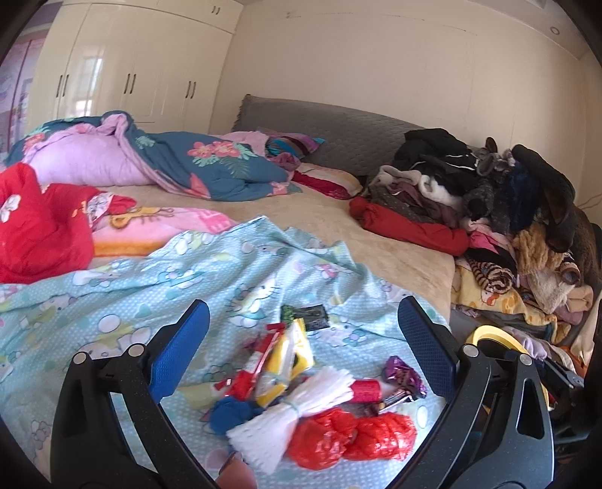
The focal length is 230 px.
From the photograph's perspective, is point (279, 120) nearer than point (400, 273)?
No

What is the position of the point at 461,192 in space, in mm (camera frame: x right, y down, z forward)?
(726, -214, 847)

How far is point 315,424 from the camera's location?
16.0 centimetres

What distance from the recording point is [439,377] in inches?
2.49

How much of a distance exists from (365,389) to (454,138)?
53.88 inches

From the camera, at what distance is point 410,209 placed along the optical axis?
0.917 metres

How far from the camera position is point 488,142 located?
3.416 feet

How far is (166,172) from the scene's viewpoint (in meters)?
0.752

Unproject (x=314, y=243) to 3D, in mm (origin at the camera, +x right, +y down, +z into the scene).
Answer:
(38, 10, 626)

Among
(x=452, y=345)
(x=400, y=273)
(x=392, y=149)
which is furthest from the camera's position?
(x=392, y=149)

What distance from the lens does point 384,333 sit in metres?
0.348

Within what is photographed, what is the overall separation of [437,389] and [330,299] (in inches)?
13.57

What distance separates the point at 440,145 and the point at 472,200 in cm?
40.2

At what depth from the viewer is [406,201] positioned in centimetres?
93.4

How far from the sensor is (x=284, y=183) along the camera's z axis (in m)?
1.121

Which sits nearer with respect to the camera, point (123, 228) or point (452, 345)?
point (452, 345)

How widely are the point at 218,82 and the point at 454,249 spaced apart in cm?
311.1

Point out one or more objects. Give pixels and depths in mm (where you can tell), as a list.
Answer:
- yellow-rimmed black bin [496, 334]
- light blue cartoon sheet [112, 285]: 263 mm
- dark packet [314, 316]: 333 mm
- crumpled red plastic bag [353, 438]
- blue scrap [229, 413]: 167 mm
- red garment [38, 225]
